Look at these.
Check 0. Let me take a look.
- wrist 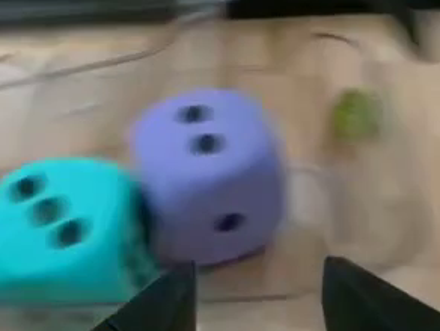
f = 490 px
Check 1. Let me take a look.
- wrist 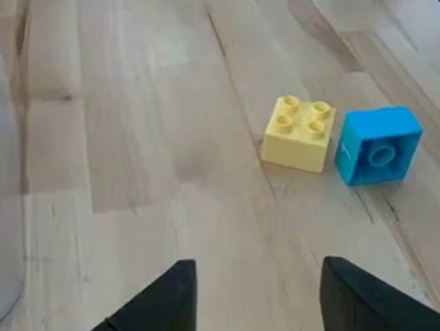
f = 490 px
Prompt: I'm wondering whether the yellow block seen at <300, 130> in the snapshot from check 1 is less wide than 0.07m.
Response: yes

